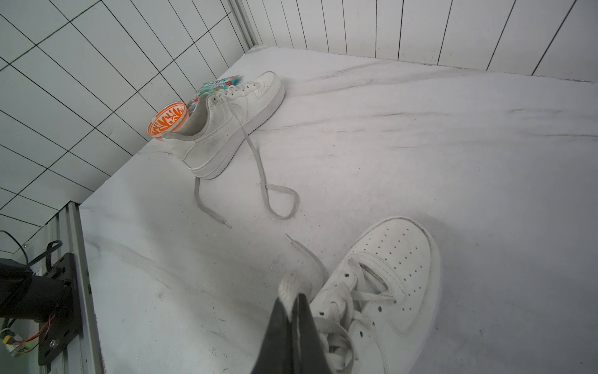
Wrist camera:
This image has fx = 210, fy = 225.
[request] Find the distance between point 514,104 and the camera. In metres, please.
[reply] 0.295 m.
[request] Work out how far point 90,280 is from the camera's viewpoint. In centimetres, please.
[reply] 40.7 cm.
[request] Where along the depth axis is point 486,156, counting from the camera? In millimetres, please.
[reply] 272 mm.
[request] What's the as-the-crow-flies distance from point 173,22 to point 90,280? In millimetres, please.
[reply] 638 mm.
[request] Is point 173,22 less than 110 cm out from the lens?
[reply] Yes.
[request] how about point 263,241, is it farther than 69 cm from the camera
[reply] No.
